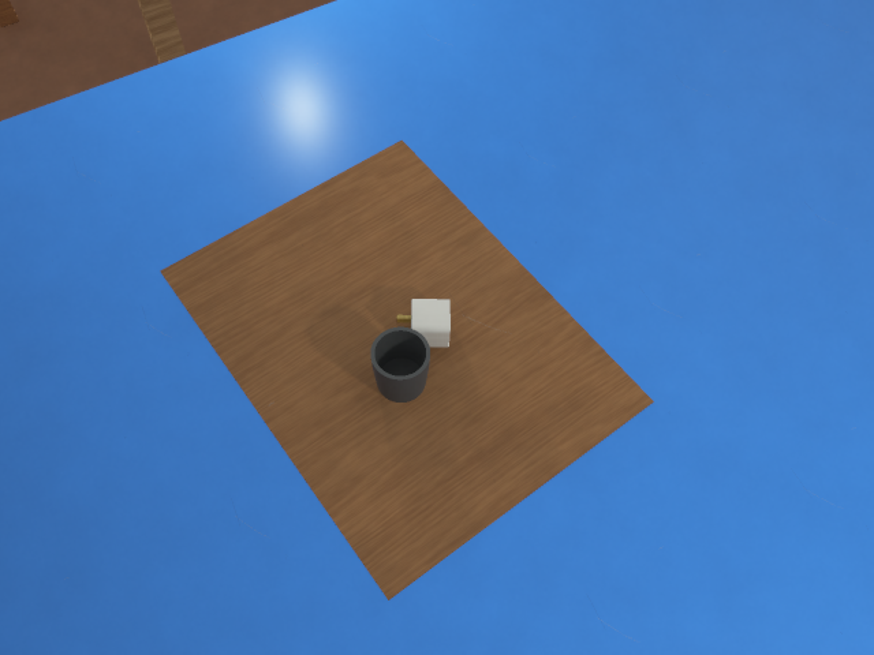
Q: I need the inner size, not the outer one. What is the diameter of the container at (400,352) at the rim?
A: About 50 mm.
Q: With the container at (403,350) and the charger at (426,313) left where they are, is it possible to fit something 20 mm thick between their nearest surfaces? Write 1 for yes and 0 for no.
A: 0
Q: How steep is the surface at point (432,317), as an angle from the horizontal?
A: About 0°.
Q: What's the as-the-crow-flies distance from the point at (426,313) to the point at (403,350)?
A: About 44 mm.
